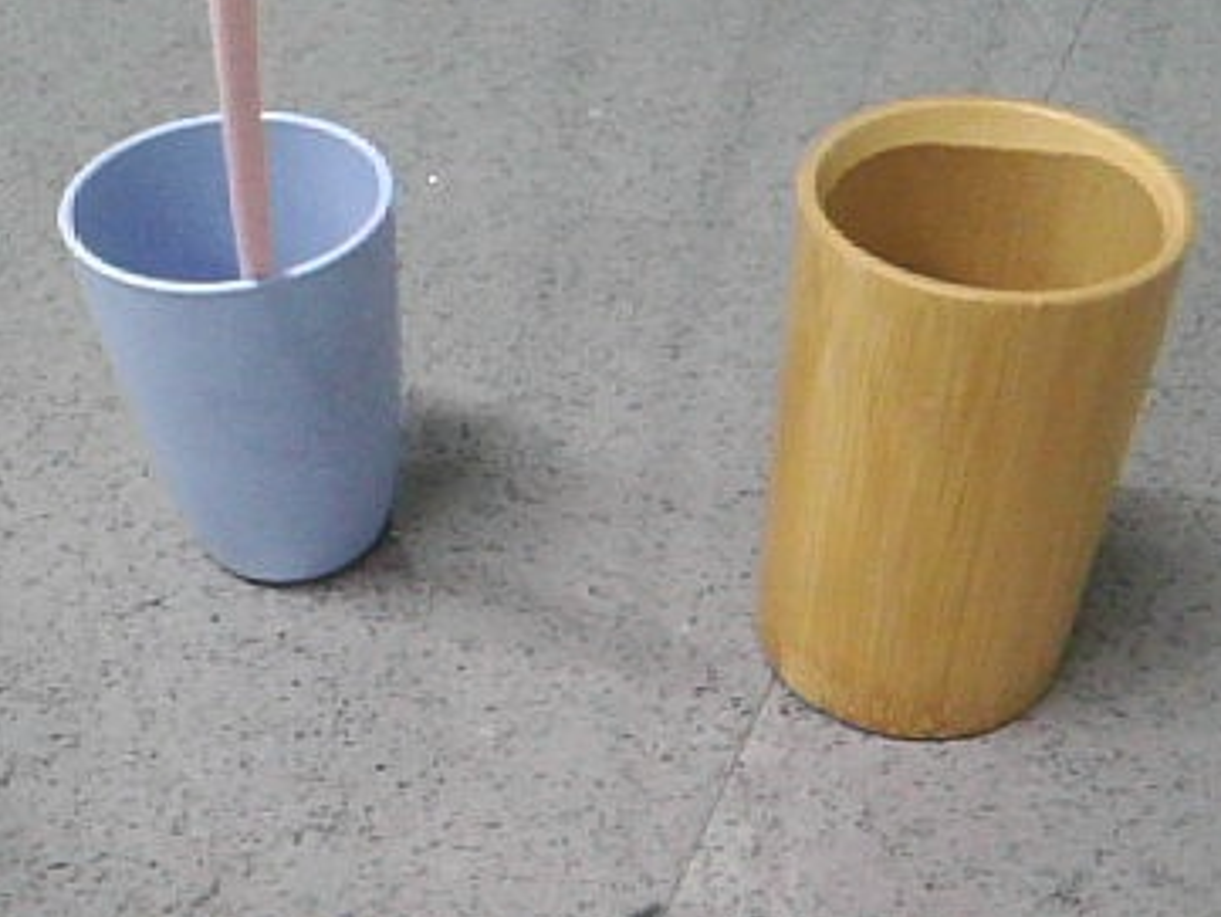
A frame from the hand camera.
Q: Where along the depth axis is the bamboo cylinder, counting from the camera? Round it. Reply in plain English.
A: The depth is 40 centimetres.
Q: 4 centimetres of clearance, enough for the bamboo cylinder?
A: No
Q: How long is the bamboo cylinder physically? Round it. Reply in plain English.
A: Maybe 15 centimetres.
